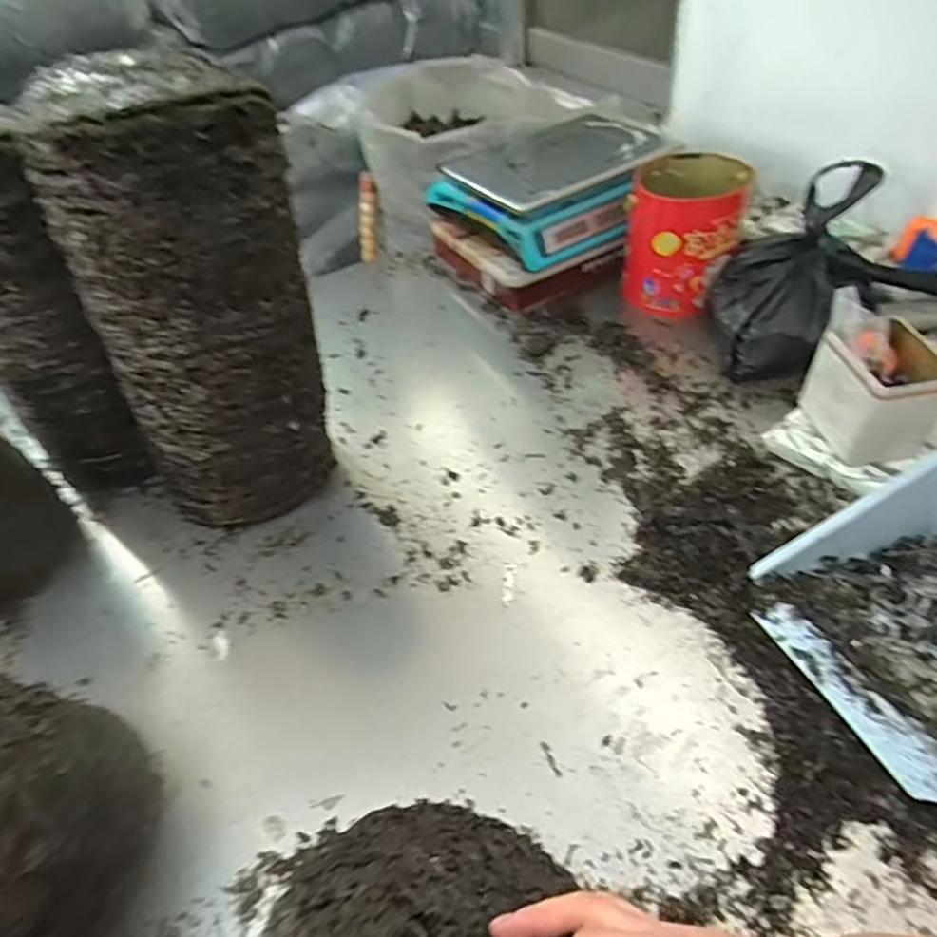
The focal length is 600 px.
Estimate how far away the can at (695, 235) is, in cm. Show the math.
Edge pixels: (687, 152), (687, 318)
Actual span ~ 25.0 cm
Span in the image = 318 - 152 = 166 px
Distance from the camera = focal length * actual span / span in the image = 600 * 25.0 / 166 = 90.4 cm
